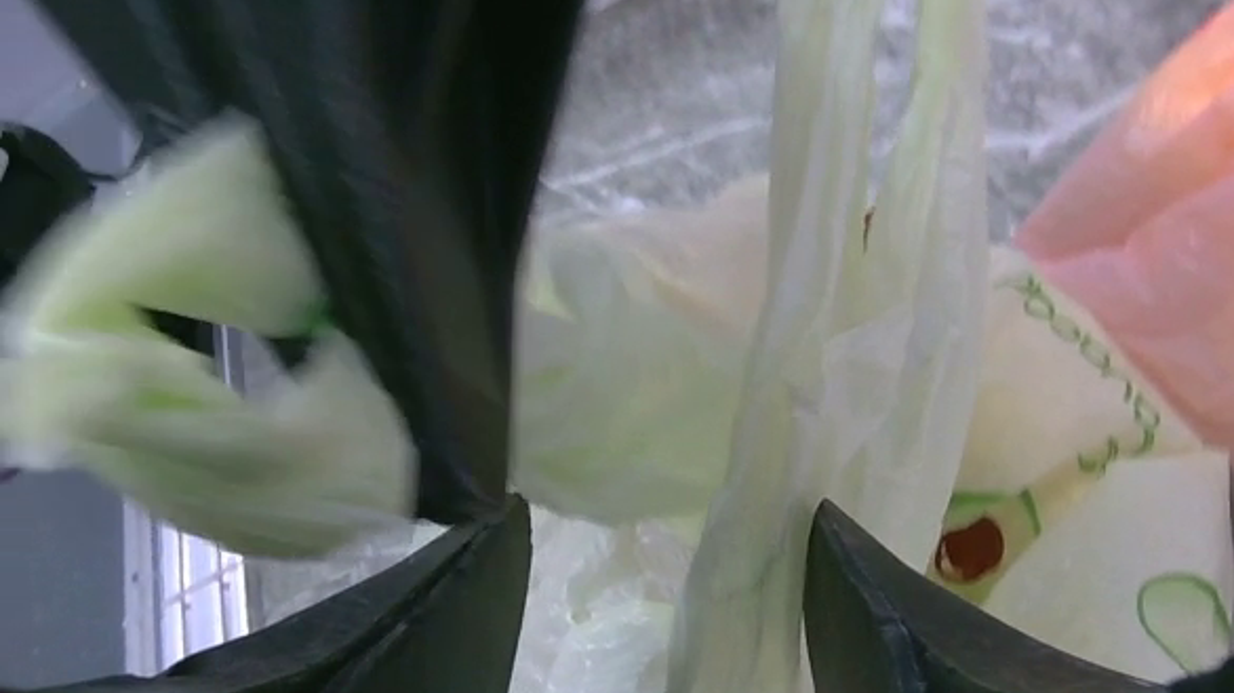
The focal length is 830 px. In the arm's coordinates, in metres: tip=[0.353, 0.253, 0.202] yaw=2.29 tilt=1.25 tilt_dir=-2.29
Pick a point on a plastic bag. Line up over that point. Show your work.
Plastic bag: at (1190, 228)
Going straight down, the gripper lands at: (660, 515)
Gap right in the image ≈ 0.114 m
Gap up in the image ≈ 0.095 m
Image right, in the arm's axes = (cos(yaw), sin(yaw)) = (cos(2.29), sin(2.29)) = (-0.659, 0.752)
Image up, in the arm's axes = (-sin(yaw), cos(yaw)) = (-0.752, -0.659)
Move = gap right × image right + gap up × image up = 0.114 × (-0.659, 0.752) + 0.095 × (-0.752, -0.659) = (-0.147, 0.023) m
Target = tip + move = (0.353, 0.253) + (-0.147, 0.023) = (0.206, 0.276) m
Length of the move = √((-0.147)² + 0.023²) = 0.149 m
Lined up before the move (within 0.02 m)? 0.149 ≥ 0.02, so no
